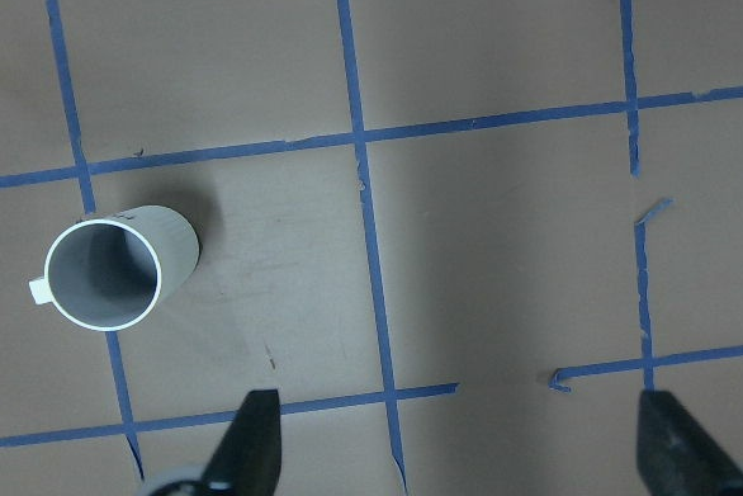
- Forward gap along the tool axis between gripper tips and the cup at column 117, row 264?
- About 34.9 cm.
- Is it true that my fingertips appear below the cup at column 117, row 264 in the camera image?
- Yes.
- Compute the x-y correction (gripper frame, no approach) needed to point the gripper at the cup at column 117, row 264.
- Move 27.0 cm left and 4.4 cm down.
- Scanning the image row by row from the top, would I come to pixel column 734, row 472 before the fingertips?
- No.
